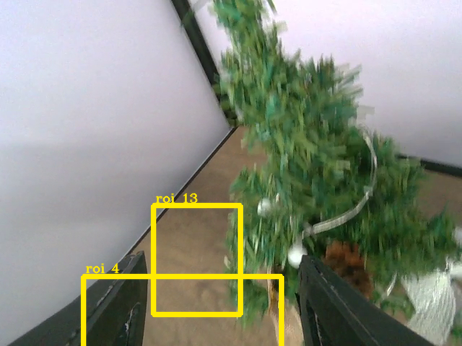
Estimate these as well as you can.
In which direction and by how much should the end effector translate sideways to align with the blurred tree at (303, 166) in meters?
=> right by 0.039 m
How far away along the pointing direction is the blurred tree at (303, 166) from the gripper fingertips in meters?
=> about 0.074 m
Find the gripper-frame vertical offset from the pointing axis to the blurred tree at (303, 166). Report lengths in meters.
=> up by 0.008 m
